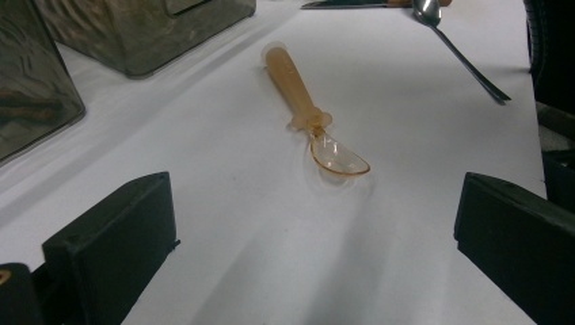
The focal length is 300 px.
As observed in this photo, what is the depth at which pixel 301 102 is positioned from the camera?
0.196 meters

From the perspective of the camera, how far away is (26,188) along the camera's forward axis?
139 mm

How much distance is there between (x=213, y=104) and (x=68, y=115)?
0.081 metres

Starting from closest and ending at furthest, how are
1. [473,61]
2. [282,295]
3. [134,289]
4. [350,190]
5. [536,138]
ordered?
1. [134,289]
2. [282,295]
3. [350,190]
4. [536,138]
5. [473,61]

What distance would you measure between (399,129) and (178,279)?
0.537 feet

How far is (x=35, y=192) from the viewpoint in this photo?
0.453 ft

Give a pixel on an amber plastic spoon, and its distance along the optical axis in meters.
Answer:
(315,122), 0.186 meters

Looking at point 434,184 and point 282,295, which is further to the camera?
point 434,184

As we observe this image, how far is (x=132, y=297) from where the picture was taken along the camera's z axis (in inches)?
2.69

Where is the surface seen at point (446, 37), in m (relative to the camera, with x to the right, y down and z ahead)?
(0.169, -0.133, 0.310)

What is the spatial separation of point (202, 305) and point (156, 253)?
50 millimetres

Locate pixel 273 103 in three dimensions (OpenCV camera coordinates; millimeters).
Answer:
(-10, -41, 203)

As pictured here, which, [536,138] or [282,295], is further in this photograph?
[536,138]

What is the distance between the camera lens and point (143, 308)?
0.372 ft

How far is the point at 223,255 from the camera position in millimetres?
131

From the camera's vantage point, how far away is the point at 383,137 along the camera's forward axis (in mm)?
195

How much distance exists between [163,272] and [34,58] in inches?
4.80

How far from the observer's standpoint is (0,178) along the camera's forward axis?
141 millimetres
